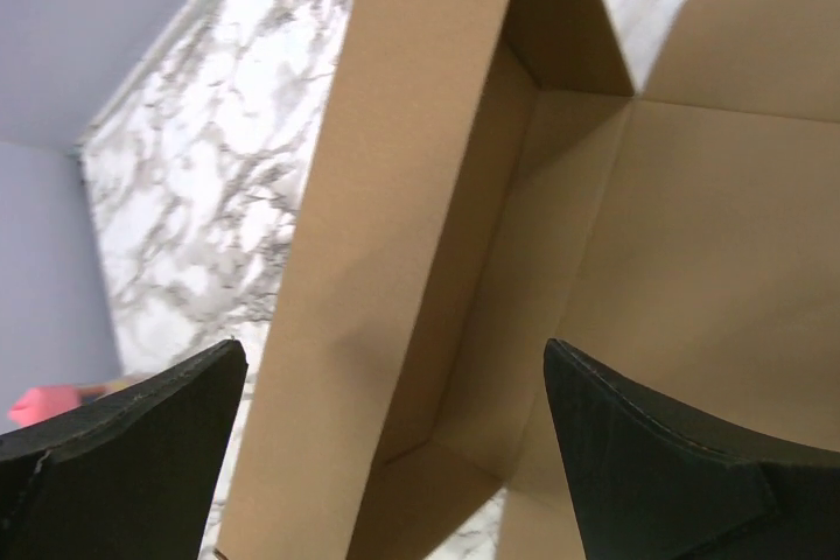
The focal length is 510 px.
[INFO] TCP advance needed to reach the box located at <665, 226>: 0.13m
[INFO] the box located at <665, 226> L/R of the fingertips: Right
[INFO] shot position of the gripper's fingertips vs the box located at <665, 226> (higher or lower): Lower
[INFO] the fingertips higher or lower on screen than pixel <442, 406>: Higher
